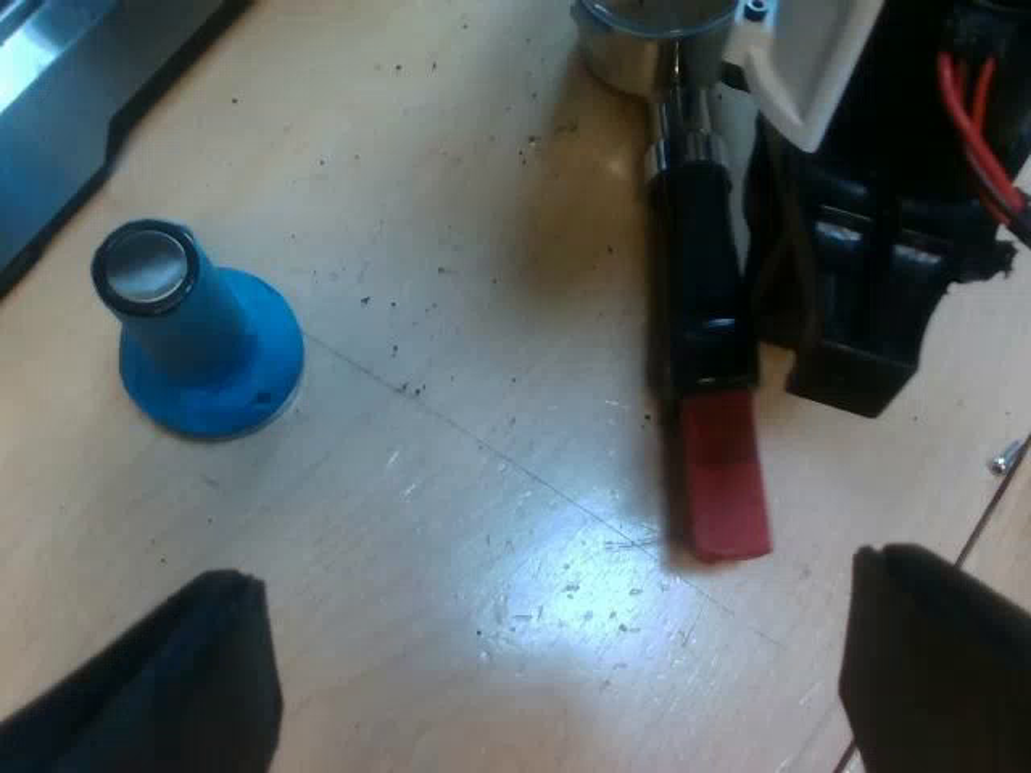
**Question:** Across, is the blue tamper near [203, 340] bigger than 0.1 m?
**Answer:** no

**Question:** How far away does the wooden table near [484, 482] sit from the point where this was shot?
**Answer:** 28.8 cm

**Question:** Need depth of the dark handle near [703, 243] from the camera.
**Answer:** 28.4 cm

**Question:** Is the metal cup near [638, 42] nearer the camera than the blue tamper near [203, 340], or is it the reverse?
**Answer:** the blue tamper

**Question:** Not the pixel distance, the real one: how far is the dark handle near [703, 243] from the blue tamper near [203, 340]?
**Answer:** 14.1 cm

